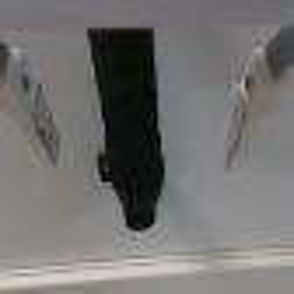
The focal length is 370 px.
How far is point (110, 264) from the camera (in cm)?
33.4
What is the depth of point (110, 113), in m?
0.183
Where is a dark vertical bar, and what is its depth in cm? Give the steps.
Location: (131, 131)
Edges: (107, 130), (156, 126)
Apparent size = sqrt((156 - 107)**2 + (130 - 126)**2) = 49 px
True size ~ 2.5 cm
Distance from the camera = focal length * true size / apparent size = 370 * 2.5 / 49 = 18.9 cm
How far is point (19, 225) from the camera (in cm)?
31.7
